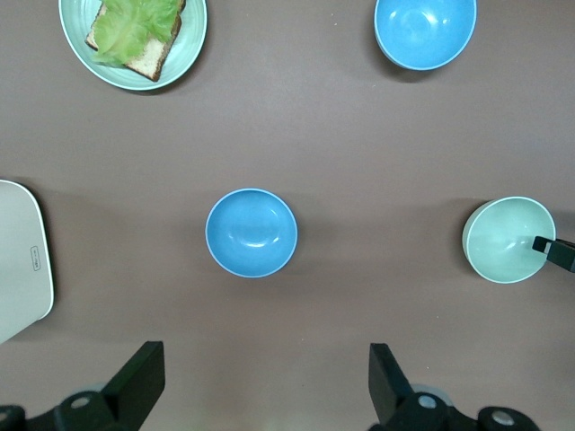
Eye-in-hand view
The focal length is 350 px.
Prompt: Tell me how much farther the gripper must advance to line up with the blue bowl seen at (250, 224). Report lengths in centimeters. Just the number.
Response: 38.6

Prompt: how far left or right do the fingers have to go to be in line with the blue bowl seen at (250, 224)
Report lengths in centimeters.
Response: 5.3 to the left

